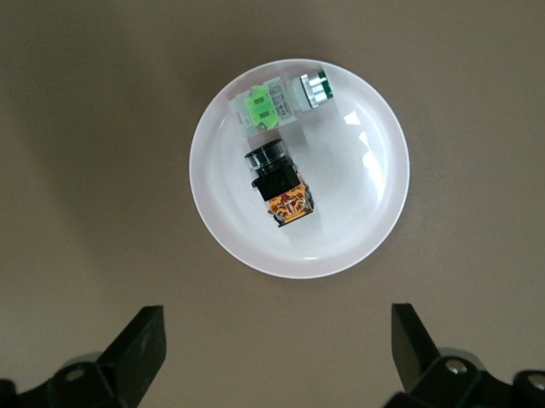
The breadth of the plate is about 18.6 cm.
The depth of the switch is 30.4 cm.
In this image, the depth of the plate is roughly 33.2 cm.
